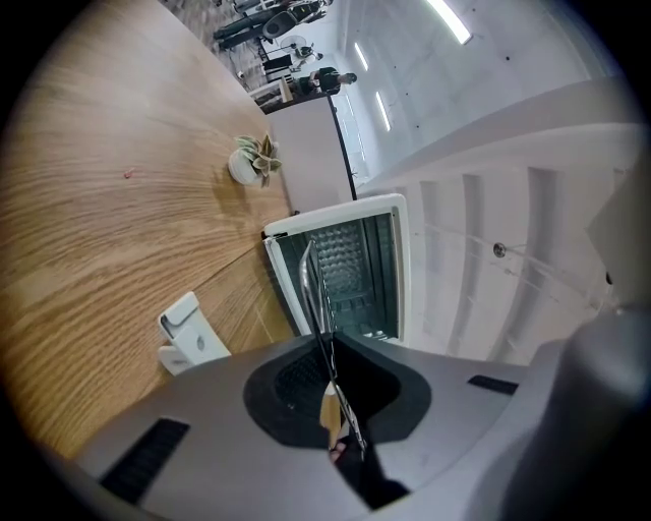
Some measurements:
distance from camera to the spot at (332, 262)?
~531 millimeters
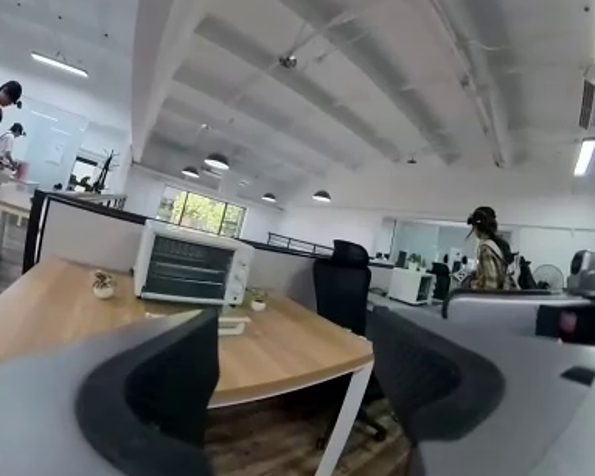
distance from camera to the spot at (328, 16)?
~1986 millimeters
